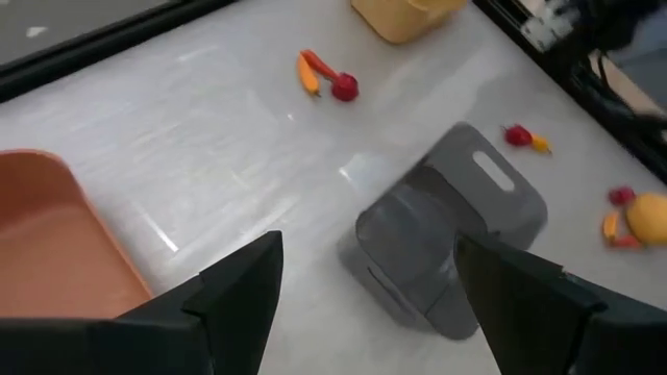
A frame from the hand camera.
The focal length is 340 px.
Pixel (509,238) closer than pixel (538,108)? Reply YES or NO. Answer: YES
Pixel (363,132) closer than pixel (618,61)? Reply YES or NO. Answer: YES
